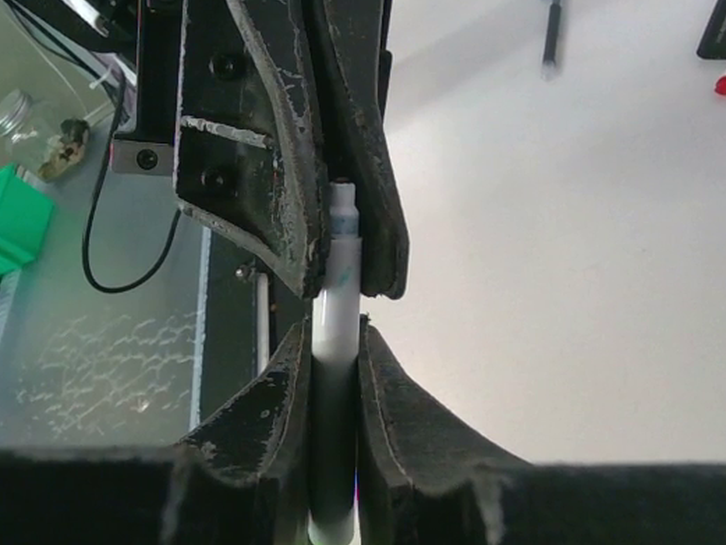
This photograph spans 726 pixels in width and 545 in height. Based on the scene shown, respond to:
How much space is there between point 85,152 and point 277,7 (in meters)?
0.84

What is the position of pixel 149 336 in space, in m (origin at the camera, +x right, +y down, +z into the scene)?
(-0.207, 0.062, 0.574)

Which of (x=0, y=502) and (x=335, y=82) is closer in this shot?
(x=0, y=502)

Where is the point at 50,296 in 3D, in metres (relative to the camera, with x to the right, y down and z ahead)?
(-0.380, 0.029, 0.715)

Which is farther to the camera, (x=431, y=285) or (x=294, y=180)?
(x=431, y=285)

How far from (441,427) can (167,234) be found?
1.987 ft

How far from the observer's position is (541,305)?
0.39 m

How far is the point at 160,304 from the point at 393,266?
0.52 m

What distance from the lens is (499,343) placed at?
390 mm

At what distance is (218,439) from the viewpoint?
0.08 meters

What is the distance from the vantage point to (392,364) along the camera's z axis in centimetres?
11.3

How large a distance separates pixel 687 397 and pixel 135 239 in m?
0.57

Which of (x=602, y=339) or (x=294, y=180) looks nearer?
(x=294, y=180)

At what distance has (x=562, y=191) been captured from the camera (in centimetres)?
42.1

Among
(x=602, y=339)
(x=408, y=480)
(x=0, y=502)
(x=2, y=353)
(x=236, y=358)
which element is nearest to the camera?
(x=0, y=502)

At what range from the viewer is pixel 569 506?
33 millimetres

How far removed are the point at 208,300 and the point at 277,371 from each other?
466mm

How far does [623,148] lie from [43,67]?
2.801ft

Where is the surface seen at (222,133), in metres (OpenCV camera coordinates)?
(-0.037, -0.036, 0.154)

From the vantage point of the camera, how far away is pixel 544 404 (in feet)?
1.17

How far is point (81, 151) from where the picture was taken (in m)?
0.86

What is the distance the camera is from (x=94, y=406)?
0.57 meters

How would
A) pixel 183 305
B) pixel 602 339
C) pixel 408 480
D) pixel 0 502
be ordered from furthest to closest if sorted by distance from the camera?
pixel 183 305 → pixel 602 339 → pixel 408 480 → pixel 0 502
